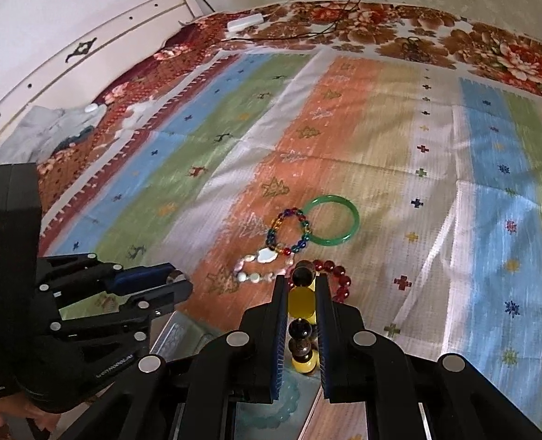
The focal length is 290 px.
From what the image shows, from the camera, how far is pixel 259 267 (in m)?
0.323

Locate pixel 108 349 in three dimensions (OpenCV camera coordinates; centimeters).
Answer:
(-9.0, 6.8, 12.5)

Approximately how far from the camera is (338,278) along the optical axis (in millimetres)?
295

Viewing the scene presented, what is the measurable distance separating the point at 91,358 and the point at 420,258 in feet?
1.027

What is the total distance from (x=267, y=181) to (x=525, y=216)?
1.239 feet

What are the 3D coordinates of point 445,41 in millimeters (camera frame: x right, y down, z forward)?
(502, -542, 611)

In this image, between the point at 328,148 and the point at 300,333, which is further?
the point at 328,148

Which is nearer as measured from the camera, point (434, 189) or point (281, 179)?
point (434, 189)

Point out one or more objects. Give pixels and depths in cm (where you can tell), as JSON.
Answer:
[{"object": "striped cloth", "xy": [493, 201], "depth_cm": 30.1}, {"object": "black-and-yellow bead bracelet", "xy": [301, 302]}, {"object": "white headboard", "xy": [89, 48], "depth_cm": 74.6}, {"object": "white power strip", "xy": [244, 22], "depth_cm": 90.1}, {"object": "pale turquoise bracelet", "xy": [279, 405]}]

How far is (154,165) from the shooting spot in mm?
486

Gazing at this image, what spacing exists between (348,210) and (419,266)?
0.371ft

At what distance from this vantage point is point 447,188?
33.3 centimetres

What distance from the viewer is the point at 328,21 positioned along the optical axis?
785 millimetres

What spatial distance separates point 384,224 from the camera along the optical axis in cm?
32.3

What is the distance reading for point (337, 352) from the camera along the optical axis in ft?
0.249

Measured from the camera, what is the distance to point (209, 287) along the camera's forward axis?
1.040 feet

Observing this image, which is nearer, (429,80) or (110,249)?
(110,249)

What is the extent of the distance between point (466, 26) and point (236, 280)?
0.969 metres
